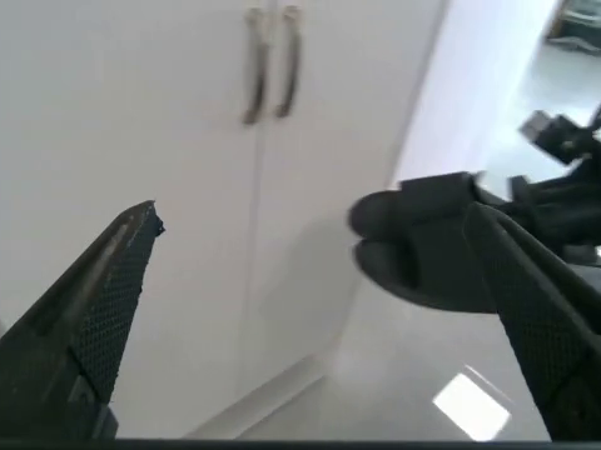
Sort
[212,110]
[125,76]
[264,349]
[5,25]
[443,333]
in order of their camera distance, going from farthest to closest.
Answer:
1. [443,333]
2. [264,349]
3. [212,110]
4. [125,76]
5. [5,25]

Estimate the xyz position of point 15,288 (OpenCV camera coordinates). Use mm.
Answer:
(-223, 50, 308)

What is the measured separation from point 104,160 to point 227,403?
52.1 cm

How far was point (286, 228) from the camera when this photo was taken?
1.791 feet

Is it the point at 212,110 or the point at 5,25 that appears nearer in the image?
the point at 5,25

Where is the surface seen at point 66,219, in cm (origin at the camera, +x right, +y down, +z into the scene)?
(-18.4, -0.4, 31.3)

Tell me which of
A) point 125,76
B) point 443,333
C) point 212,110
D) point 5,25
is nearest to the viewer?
point 5,25

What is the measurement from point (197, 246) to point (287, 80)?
7.79 inches

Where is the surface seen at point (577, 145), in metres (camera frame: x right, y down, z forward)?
(0.200, -0.057, 0.306)

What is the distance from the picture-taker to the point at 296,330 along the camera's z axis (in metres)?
0.74

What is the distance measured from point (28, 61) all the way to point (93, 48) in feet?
0.14

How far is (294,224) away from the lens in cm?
55.8

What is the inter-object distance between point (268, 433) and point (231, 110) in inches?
26.53

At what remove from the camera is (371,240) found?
358 mm

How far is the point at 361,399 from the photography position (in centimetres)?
90.2

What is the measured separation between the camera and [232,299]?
53.4 cm

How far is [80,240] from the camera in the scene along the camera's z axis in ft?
1.08

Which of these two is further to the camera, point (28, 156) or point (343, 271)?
point (343, 271)

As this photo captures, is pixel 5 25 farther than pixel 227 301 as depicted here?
No

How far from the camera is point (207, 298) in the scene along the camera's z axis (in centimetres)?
49.4

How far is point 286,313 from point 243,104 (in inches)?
15.08

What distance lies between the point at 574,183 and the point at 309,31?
27.2cm

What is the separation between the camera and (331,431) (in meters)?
0.83
